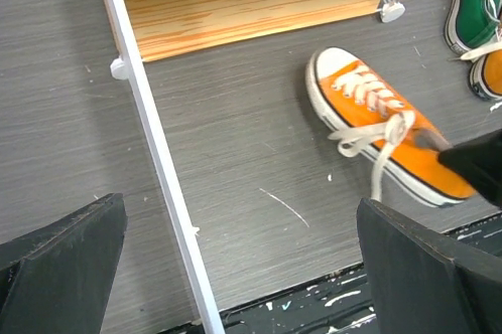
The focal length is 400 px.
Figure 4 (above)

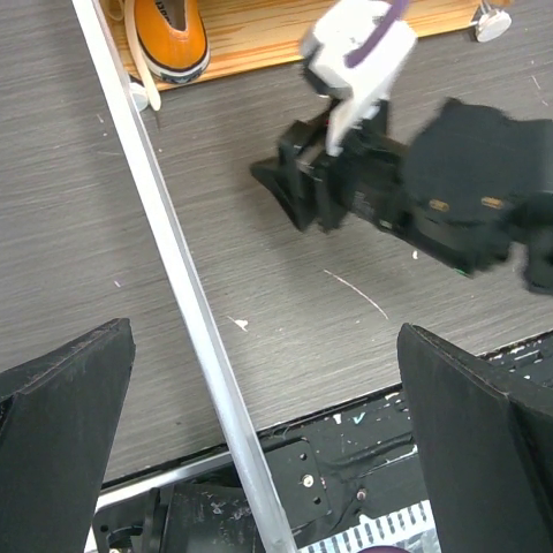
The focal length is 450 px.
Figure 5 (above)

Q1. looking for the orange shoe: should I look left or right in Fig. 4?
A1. Right.

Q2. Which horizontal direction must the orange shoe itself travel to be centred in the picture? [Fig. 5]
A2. Right.

